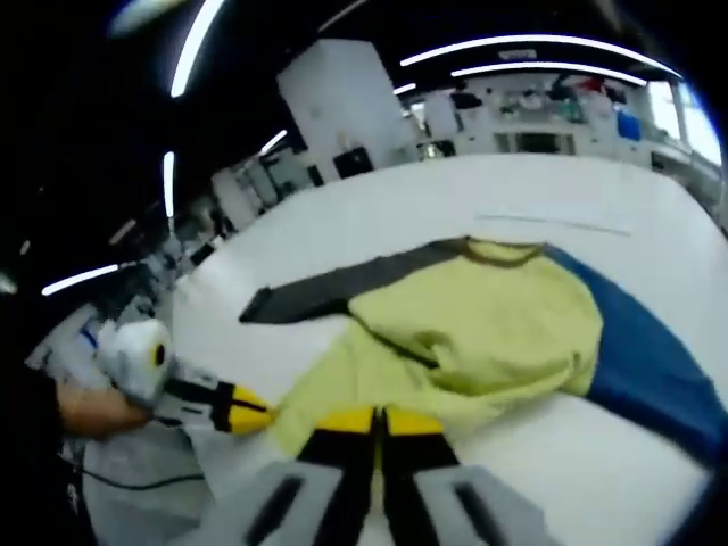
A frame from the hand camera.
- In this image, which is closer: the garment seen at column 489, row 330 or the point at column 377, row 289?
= garment seen at column 489, row 330
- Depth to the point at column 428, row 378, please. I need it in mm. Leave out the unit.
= 185
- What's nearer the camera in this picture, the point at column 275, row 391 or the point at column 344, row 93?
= point at column 275, row 391
